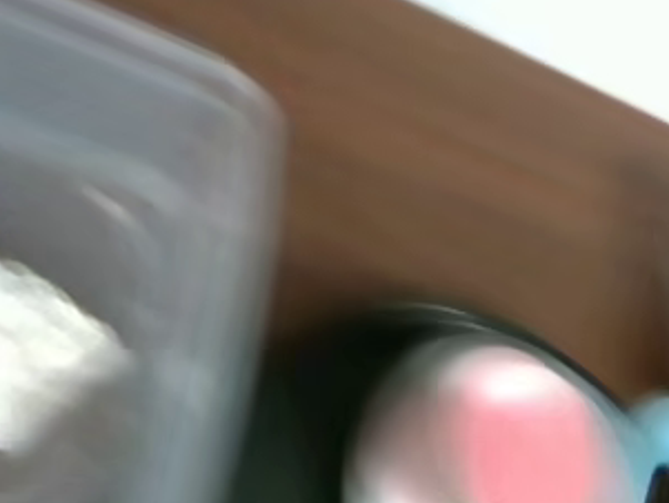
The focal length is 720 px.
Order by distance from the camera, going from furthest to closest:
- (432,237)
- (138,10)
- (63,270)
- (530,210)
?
(530,210), (432,237), (138,10), (63,270)

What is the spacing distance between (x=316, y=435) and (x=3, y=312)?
155mm

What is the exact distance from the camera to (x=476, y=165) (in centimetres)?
48.5

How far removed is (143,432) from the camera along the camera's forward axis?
0.311m

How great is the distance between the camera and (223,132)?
1.315ft

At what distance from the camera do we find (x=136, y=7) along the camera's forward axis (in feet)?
1.339

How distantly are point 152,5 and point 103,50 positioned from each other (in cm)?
4.9

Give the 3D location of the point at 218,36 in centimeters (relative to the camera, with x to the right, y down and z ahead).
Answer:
(-7.0, -12.8, 42.9)

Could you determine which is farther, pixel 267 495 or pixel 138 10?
pixel 138 10

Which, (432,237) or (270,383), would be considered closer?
(270,383)

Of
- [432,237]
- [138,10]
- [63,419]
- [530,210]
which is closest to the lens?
[63,419]

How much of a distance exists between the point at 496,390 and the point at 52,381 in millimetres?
185

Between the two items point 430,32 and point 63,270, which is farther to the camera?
point 430,32

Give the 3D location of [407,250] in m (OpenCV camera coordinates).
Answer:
(0.042, -0.001, 0.430)

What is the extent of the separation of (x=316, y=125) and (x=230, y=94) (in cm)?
5.6

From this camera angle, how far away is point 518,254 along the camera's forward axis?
18.50 inches

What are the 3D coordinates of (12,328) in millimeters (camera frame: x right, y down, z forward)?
(-131, 31, 286)

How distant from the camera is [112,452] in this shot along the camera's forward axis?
0.985 feet

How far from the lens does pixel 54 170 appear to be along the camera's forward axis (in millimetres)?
341

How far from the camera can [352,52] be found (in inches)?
18.63

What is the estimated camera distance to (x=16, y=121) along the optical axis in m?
0.341

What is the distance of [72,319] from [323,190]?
0.167 metres

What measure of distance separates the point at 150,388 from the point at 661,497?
0.261 m
